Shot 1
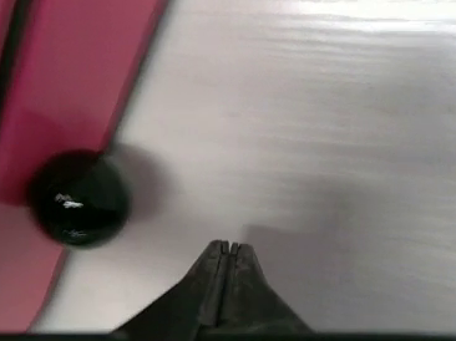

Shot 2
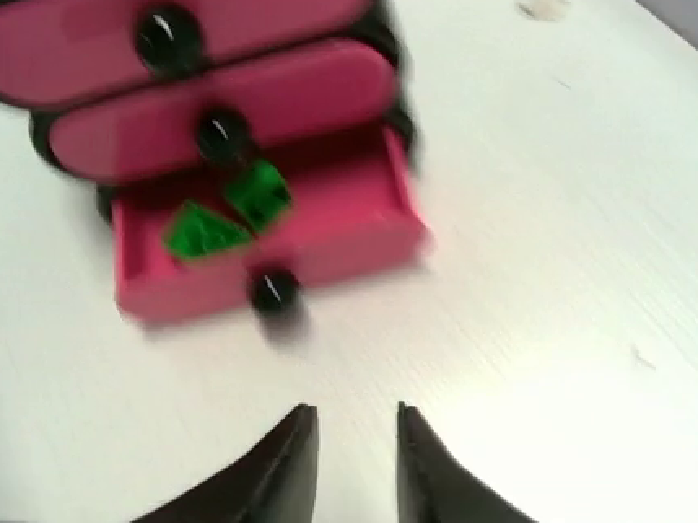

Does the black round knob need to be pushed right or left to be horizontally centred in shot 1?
right
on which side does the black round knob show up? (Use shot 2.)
left
